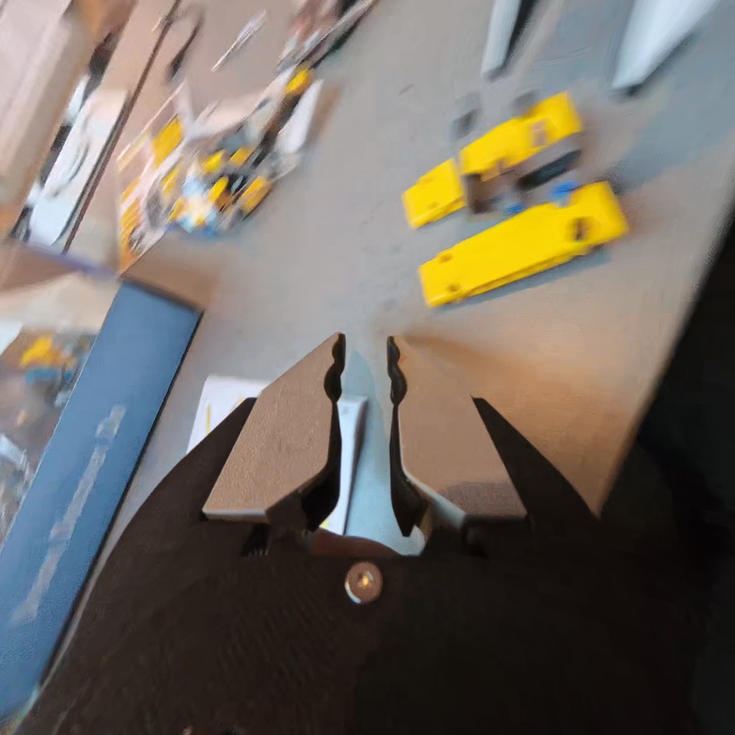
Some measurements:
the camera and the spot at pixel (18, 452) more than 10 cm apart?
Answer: yep
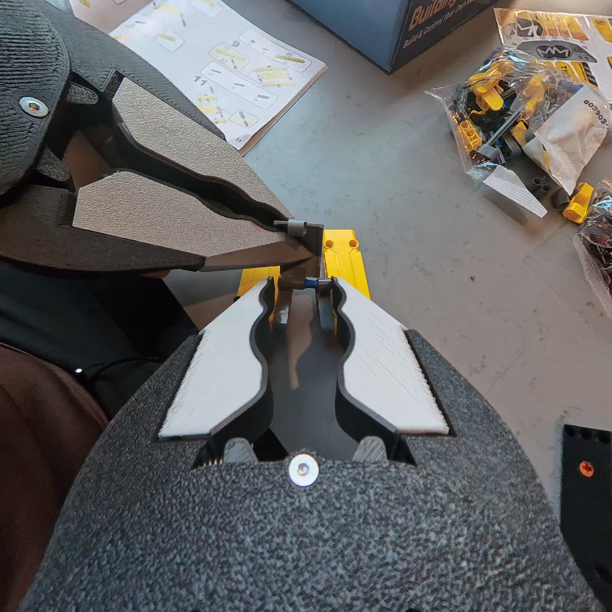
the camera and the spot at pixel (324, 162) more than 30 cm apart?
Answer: nope
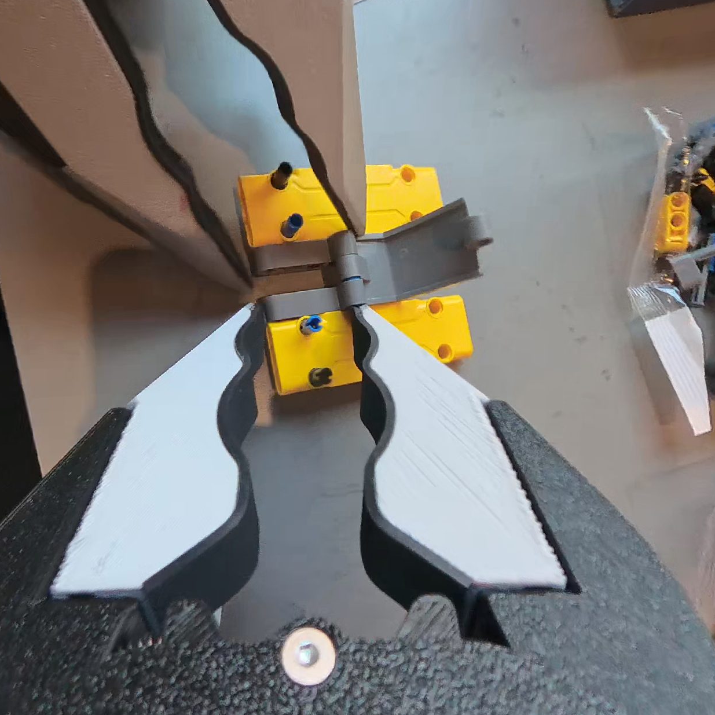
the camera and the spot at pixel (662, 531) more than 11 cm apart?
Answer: yep
